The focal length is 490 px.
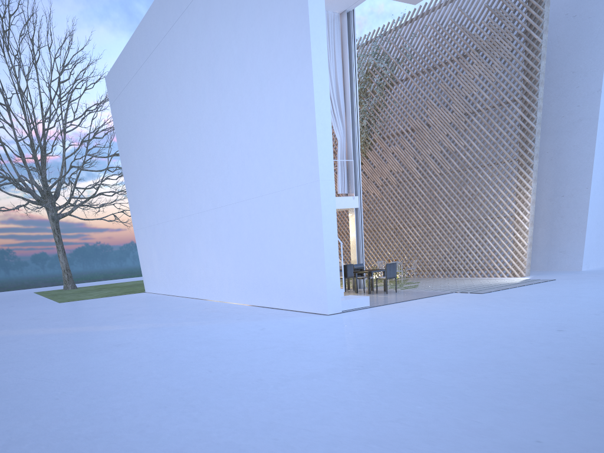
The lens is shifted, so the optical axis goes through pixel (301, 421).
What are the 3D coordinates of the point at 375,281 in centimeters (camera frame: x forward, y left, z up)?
(904, -137, 261)

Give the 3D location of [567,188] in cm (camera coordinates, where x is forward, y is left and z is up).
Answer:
(765, -419, 368)

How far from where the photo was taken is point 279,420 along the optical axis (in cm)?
235

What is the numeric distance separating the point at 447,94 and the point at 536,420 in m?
7.76

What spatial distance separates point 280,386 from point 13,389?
1972mm

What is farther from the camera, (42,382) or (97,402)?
(42,382)

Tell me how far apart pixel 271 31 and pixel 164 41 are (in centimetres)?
327

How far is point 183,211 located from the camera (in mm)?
8346

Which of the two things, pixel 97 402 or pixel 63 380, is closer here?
pixel 97 402

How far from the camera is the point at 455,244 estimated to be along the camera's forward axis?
8.35 metres

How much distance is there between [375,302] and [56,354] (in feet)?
12.3

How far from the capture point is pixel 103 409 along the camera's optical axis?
109 inches

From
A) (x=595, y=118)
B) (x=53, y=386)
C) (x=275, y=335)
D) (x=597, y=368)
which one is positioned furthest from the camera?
(x=595, y=118)

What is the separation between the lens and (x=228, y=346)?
4264 millimetres

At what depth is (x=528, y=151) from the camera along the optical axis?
7.07 m

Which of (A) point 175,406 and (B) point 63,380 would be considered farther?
(B) point 63,380

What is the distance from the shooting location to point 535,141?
6995mm

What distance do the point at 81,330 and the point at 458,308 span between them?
14.9ft

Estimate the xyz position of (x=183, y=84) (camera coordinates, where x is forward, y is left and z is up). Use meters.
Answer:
(7.12, 1.74, 4.95)

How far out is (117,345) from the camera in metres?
4.79

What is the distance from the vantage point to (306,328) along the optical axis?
479 cm

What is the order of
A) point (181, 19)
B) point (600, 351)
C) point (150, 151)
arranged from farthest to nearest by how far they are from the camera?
1. point (150, 151)
2. point (181, 19)
3. point (600, 351)

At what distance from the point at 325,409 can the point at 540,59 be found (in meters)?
7.19
